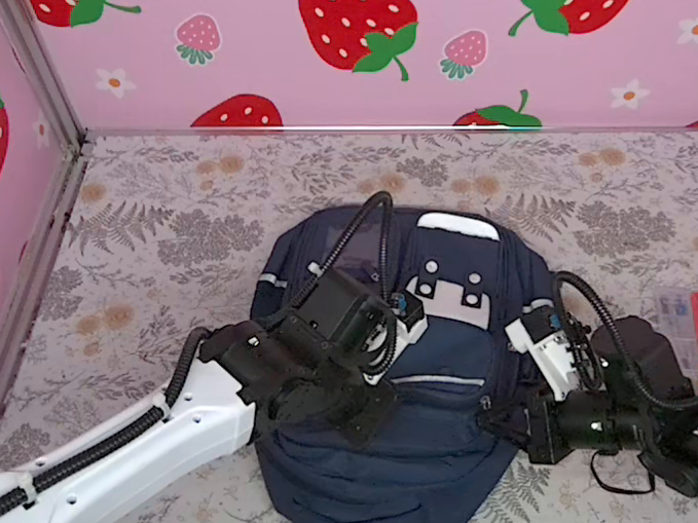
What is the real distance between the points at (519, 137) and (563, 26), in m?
0.20
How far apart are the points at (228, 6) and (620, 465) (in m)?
0.81
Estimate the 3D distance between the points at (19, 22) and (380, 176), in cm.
57.1
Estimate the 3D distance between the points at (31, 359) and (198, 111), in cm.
46.4
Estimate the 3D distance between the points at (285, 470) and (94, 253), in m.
0.48
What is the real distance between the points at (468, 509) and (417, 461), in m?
0.10
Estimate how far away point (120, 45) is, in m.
1.13
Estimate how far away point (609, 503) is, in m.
0.86
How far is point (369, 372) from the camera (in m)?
0.70
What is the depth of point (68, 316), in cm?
102.7
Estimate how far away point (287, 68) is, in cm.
117.9
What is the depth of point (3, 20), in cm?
106.5
